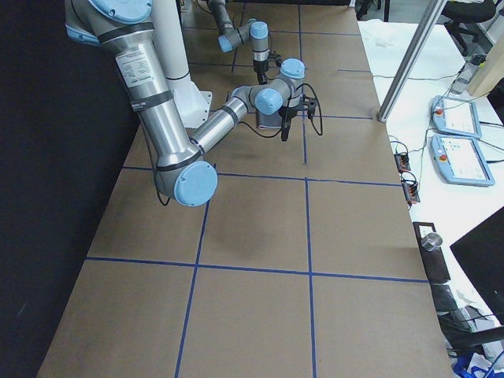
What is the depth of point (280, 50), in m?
1.80
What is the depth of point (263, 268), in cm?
101.7
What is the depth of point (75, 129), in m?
1.04
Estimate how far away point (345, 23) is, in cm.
201.1
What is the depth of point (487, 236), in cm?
84.9
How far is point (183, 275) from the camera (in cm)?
100.5
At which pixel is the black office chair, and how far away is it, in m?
(461, 18), 3.058 m
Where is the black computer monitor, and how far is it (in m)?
(480, 251), 0.883 m
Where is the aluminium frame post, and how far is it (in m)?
(405, 75), 1.215 m
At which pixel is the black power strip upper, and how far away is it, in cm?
(402, 159), 138.0 cm
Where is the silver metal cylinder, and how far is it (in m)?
(432, 242), 1.093 m
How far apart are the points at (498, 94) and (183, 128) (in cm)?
205.3
